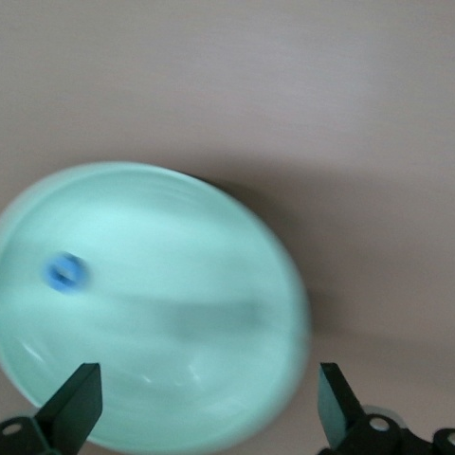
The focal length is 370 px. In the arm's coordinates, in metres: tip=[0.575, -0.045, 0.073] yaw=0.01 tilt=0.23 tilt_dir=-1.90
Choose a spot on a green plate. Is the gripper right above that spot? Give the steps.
Green plate: at (129, 267)
Where the gripper would land: (226, 296)
Gap right in the image: about -0.061 m
Gap up in the image: about 0.018 m
Image right, in the arm's axes = (cos(yaw), sin(yaw)) = (cos(0.01), sin(0.01)) = (1.000, 0.010)
Image up, in the arm's axes = (-sin(yaw), cos(yaw)) = (-0.010, 1.000)
Move = gap right * image right + gap up * image up = -0.061 * (1.000, 0.010) + 0.018 * (-0.010, 1.000) = (-0.061, 0.017) m
Target = tip + move = (0.575, -0.045) + (-0.061, 0.017) = (0.514, -0.028) m
Distance to move = sqrt((-0.061)^2 + 0.017^2) = 0.063 m
Lined up (within 0.02 m)? 0.063 >= 0.02, so no
